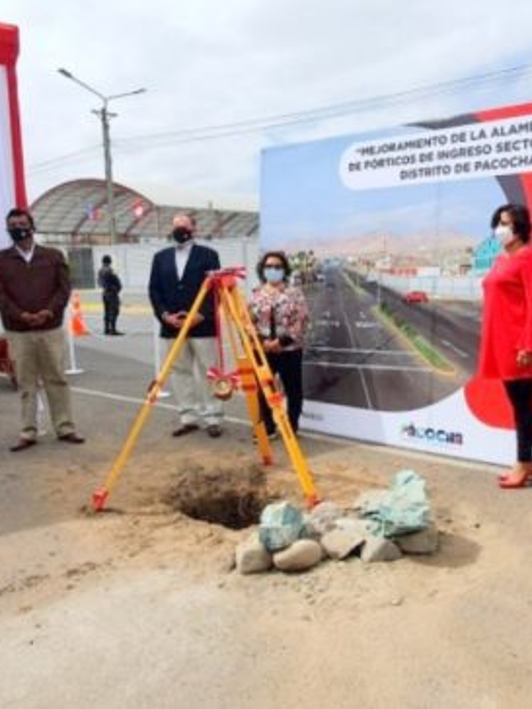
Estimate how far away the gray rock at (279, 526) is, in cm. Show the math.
Edges: (281, 499), (281, 550)
Actual span ≈ 23.9 cm
Span in the image = 550 − 499 = 51 px
Focal length ≈ 730 px
Depth = focal length × actual span / span in the image = 730 × 23.9 / 51 = 342.1 cm
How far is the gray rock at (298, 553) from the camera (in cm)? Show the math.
Edges: (273, 567), (324, 548)
Actual span ≈ 25.2 cm
Span in the image = √((324 − 273)² + (567 − 548)²) = 54 px
Depth = focal length × actual span / span in the image = 730 × 25.2 / 54 = 340.7 cm
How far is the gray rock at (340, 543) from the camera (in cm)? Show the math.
Edges: (319, 541), (366, 540)
Actual span ≈ 22.5 cm
Span in the image = √((366 − 319)² + (541 − 540)²) = 47 px
Depth = focal length × actual span / span in the image = 730 × 22.5 / 47 = 349.5 cm
